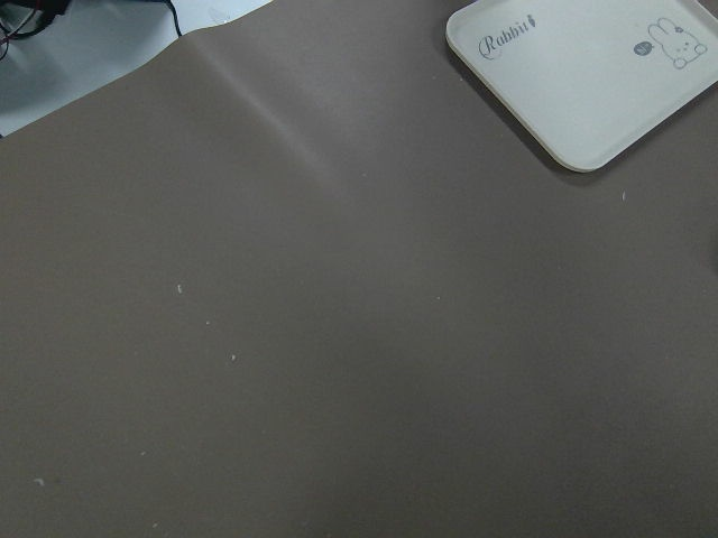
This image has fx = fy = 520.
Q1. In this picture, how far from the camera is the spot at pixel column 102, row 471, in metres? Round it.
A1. Approximately 0.37 metres.

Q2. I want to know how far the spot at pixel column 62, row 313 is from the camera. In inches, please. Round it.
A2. Approximately 16 inches.

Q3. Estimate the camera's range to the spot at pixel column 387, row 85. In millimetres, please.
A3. Approximately 516 millimetres.

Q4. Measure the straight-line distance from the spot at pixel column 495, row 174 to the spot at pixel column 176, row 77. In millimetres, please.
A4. Approximately 313 millimetres.

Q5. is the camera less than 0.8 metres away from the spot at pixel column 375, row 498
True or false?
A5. True.

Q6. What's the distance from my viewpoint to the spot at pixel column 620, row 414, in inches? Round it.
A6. Approximately 17 inches.

